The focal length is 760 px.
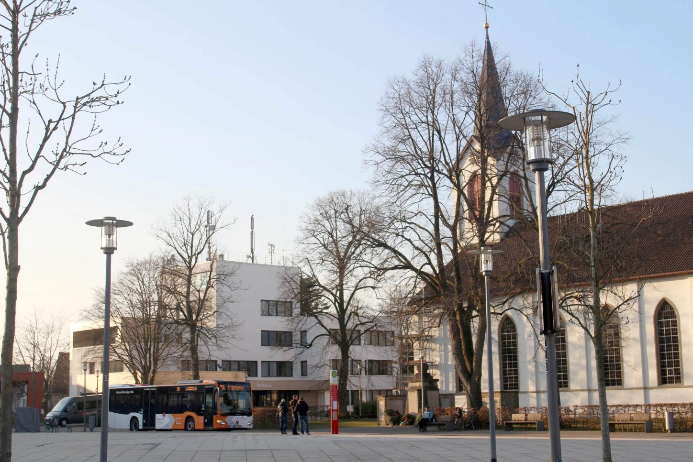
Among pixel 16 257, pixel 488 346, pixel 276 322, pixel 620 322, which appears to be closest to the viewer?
pixel 16 257

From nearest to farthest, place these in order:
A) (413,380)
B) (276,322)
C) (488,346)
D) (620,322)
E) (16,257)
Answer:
(16,257)
(488,346)
(620,322)
(413,380)
(276,322)

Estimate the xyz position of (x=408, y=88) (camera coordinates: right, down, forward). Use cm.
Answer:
(324, -744, 3981)

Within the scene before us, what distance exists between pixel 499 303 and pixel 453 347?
3474mm

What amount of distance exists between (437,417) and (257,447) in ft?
56.0

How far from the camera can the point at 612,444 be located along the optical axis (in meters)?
25.2

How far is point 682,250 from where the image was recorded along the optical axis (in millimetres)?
41906

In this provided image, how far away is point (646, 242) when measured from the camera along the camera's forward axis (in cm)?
4394

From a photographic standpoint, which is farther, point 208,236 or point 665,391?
point 208,236

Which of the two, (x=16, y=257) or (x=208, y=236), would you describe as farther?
(x=208, y=236)

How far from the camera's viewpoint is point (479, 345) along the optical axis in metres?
38.7

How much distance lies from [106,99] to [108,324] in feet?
18.5

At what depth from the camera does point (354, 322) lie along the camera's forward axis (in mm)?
56719

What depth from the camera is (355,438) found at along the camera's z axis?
3014 cm

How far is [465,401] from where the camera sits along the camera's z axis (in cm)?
5209

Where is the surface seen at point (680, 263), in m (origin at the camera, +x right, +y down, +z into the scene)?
(18.03, 1.77, 41.09)

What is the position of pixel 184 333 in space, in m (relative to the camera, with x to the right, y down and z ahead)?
(-11.86, 7.48, 55.78)

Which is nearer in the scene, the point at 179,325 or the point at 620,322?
the point at 620,322

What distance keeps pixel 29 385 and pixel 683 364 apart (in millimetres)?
56491

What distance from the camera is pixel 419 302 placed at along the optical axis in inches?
1527

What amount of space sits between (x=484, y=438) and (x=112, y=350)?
4170cm

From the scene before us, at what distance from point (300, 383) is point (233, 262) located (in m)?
14.7

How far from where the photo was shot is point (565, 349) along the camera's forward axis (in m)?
46.8
